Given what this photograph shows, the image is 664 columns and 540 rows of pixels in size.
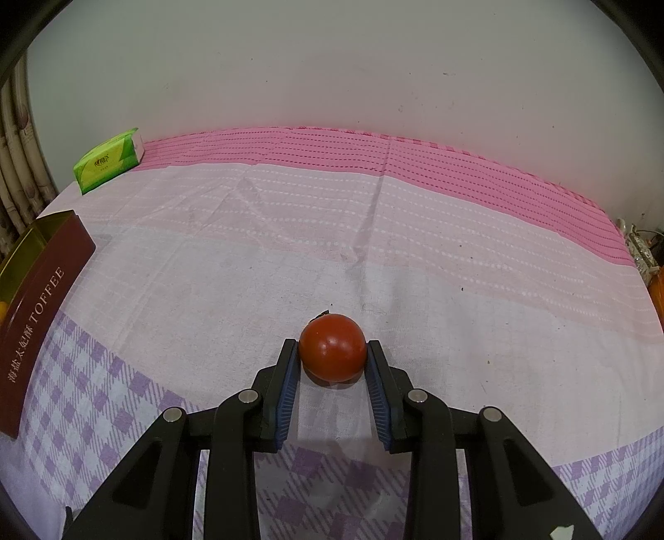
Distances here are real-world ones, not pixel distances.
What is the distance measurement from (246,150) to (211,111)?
175mm

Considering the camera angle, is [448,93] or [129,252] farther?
[448,93]

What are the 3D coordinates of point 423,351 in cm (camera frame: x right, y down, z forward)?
(4.9, 3.7, 12.7)

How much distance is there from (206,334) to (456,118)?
1.338 feet

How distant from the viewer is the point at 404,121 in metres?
0.320

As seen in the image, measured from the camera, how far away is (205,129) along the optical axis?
0.386 metres

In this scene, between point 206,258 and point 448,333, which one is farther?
point 206,258

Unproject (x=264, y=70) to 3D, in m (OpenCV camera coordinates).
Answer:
(-0.106, -0.336, 0.292)

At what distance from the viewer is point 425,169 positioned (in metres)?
0.273

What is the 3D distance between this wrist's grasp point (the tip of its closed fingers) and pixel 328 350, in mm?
29

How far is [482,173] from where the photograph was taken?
0.279 m

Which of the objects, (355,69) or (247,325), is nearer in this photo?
(247,325)

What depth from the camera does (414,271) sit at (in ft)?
0.538

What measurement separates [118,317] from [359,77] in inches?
15.90

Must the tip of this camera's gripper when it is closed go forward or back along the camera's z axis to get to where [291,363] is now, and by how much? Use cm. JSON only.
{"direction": "back", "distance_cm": 2.9}

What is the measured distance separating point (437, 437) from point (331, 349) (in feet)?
0.183

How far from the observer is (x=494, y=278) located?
0.538ft

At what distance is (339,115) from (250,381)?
37.9cm

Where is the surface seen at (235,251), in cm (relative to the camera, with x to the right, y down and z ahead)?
(-6.9, -2.2, 17.6)

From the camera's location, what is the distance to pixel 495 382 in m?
0.114

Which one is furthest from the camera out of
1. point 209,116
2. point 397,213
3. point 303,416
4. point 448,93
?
point 209,116

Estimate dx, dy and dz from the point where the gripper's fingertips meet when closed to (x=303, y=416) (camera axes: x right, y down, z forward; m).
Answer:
(-0.014, 0.026, -0.022)

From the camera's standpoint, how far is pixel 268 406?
7.3cm

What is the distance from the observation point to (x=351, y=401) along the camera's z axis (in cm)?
10.9

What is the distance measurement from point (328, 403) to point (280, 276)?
0.085m

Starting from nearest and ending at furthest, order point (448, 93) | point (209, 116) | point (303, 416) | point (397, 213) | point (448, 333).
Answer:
point (303, 416)
point (448, 333)
point (397, 213)
point (448, 93)
point (209, 116)

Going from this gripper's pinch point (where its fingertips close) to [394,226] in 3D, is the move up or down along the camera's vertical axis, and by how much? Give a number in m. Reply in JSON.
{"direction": "up", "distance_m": 0.080}
